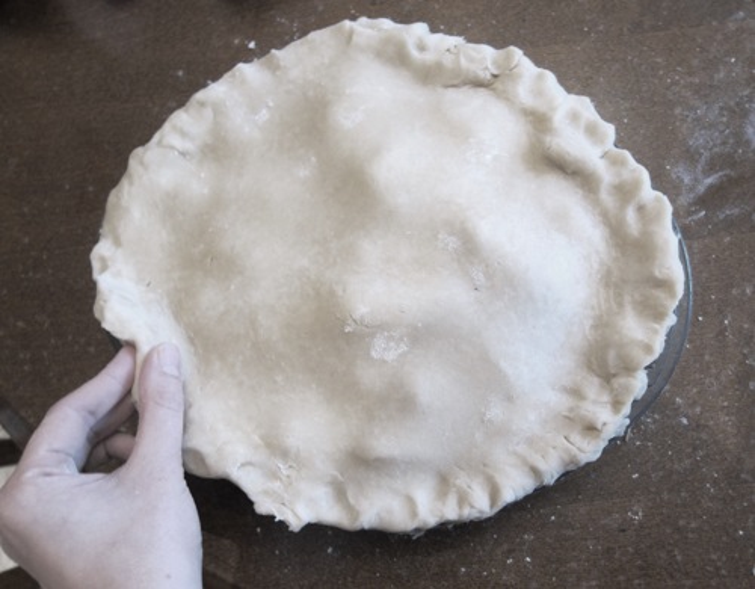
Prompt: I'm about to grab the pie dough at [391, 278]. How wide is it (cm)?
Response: 25.0 centimeters.

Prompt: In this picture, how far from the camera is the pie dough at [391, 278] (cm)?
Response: 48.2 centimeters.

